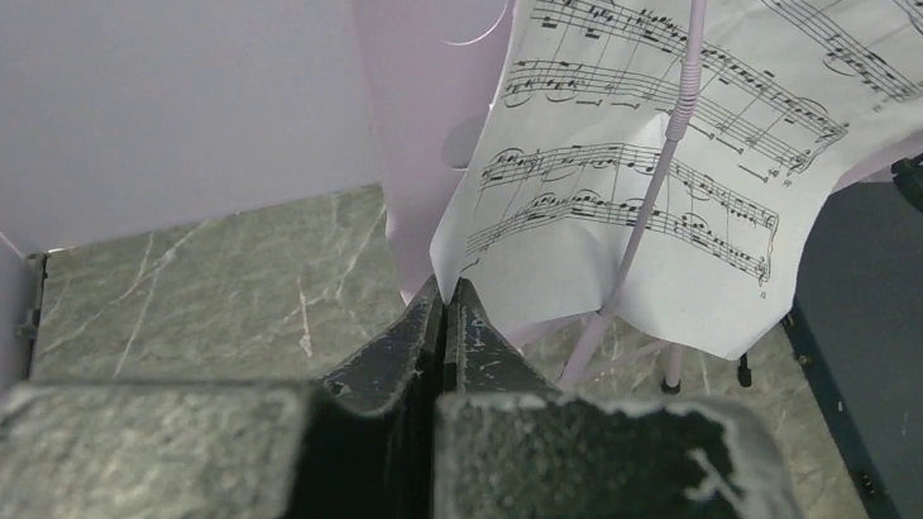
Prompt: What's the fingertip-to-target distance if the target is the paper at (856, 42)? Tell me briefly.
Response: Estimated at 18 cm.

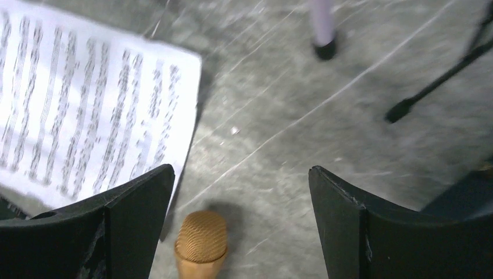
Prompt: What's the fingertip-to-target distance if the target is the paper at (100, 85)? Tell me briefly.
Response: Estimated at 20 cm.

